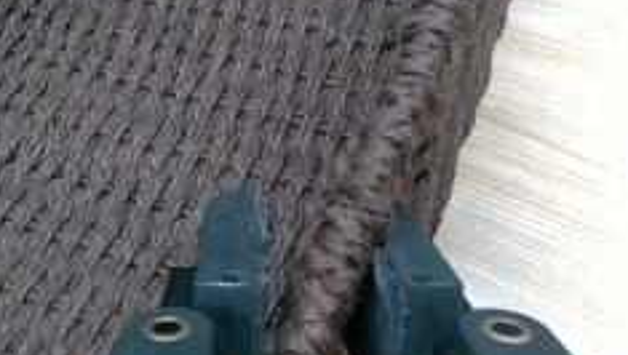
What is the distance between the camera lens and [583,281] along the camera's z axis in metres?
0.201

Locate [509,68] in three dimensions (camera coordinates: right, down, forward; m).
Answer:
(0.079, -0.045, 0.250)

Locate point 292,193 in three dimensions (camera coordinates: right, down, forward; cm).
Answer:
(-0.8, 0.5, 19.6)

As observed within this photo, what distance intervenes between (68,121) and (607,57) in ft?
0.718

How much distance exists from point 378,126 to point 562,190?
0.149m

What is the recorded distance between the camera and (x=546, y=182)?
221mm

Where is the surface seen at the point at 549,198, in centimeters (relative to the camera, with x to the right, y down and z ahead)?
(8.3, 0.8, 21.8)

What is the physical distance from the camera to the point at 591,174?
222 mm

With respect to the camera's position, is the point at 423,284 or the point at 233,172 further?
the point at 233,172

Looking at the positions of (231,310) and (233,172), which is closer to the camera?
(231,310)

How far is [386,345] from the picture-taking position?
0.077m

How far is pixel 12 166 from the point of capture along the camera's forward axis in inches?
8.44

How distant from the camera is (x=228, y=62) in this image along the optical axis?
0.752 ft

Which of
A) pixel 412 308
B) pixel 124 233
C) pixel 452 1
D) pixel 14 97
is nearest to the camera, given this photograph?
pixel 412 308

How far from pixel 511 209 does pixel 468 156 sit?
1.03 inches

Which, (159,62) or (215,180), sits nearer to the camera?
(215,180)

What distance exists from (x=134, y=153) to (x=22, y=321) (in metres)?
0.071

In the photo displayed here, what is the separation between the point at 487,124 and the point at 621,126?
4.8 centimetres

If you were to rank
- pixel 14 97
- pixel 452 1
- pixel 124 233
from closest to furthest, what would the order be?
pixel 452 1 → pixel 124 233 → pixel 14 97

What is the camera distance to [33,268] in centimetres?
19.2

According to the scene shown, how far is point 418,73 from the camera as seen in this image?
0.325 ft

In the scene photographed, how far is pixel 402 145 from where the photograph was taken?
92 millimetres

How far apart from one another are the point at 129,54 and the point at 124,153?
4.9 cm
